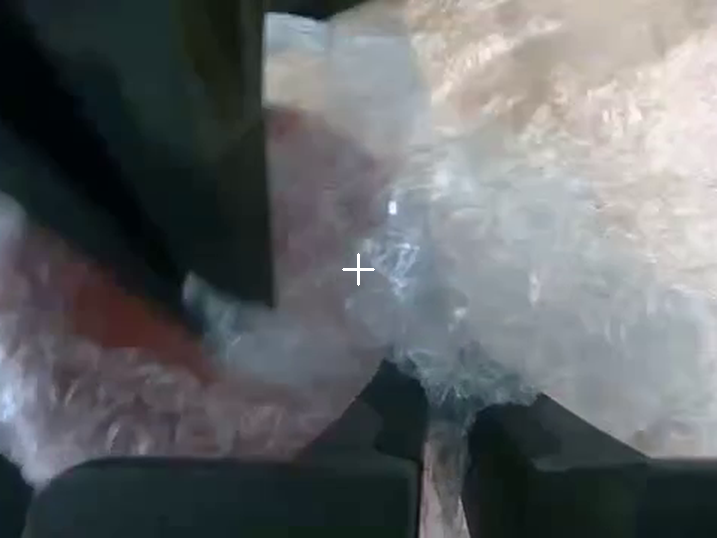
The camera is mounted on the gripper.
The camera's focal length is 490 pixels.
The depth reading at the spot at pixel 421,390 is 3.1 in.
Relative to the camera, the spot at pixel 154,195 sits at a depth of 2.9 in.
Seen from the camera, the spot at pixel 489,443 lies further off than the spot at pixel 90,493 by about 1.3 in.
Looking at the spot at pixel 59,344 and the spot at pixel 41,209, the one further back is the spot at pixel 59,344.
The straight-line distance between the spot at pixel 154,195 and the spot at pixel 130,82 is 0.7 in.
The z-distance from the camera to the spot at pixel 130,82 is 2.4 in.
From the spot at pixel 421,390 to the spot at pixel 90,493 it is 2.0 in.
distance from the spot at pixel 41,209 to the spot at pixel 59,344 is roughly 1.4 in
